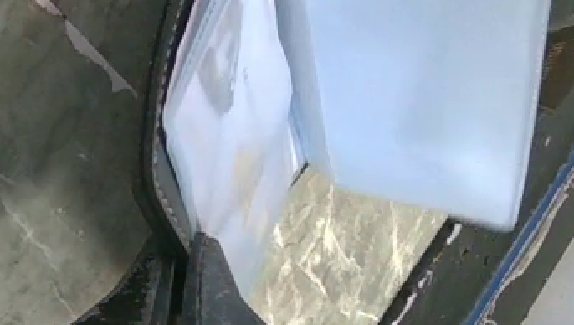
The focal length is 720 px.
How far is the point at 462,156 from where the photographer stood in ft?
0.585

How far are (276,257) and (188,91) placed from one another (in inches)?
4.40

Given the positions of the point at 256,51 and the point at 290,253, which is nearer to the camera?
the point at 256,51

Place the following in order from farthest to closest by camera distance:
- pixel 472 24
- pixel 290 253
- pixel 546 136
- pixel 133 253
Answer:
pixel 546 136
pixel 290 253
pixel 133 253
pixel 472 24

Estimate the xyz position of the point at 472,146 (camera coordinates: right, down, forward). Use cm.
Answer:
(4.3, -0.4, 17.5)

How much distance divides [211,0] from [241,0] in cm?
1.1

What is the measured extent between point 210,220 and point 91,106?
4.1cm

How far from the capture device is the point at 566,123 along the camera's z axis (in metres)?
0.359

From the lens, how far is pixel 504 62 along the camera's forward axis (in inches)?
6.11

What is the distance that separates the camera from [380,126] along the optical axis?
180mm

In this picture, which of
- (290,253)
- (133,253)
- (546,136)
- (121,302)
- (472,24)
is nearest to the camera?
(121,302)

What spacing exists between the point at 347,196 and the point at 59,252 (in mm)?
111

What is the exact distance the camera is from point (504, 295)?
1.206 ft

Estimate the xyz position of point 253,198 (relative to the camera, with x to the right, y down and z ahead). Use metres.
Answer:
(-0.008, 0.009, 0.172)

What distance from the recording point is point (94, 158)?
0.168 m

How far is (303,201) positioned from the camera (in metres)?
0.233

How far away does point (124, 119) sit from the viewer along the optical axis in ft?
0.562

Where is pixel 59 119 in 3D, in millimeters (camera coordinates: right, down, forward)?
(-51, -10, 158)

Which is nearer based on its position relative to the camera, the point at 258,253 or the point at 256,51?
the point at 256,51

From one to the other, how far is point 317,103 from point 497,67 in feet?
0.149

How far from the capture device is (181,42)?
0.127 meters

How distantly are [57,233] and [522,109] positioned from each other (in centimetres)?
11.0
